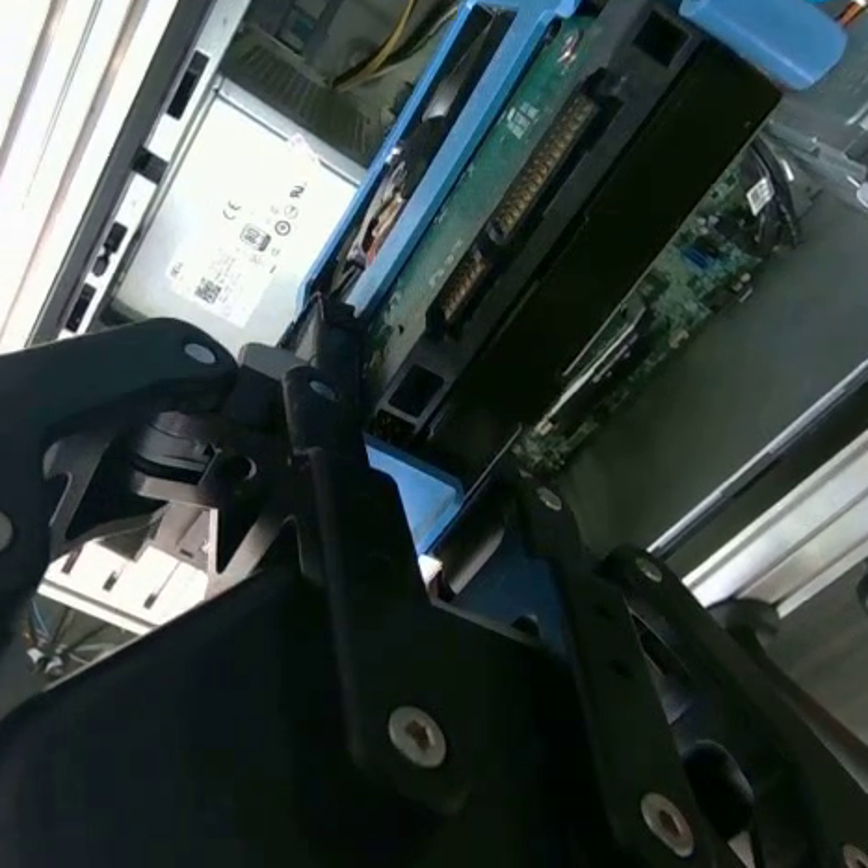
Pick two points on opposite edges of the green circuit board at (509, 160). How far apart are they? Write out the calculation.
Real size: about 6.7 cm
Opposite edges: (371, 381), (594, 25)
Size in pixels = sqrt((594 - 371)^2 + (381 - 25)^2) = 420 px
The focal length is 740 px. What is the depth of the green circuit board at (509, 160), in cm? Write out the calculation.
Distance from the camera = focal length * real size / size in pixels = 740 * 6.7 / 420 = 11.8 cm
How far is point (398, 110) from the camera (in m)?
0.42
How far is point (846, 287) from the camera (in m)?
0.39
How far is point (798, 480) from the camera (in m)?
0.37
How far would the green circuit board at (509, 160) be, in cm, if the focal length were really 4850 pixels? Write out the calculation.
Distance from the camera = focal length * real size / size in pixels = 4850 * 6.7 / 420 = 77.4 cm
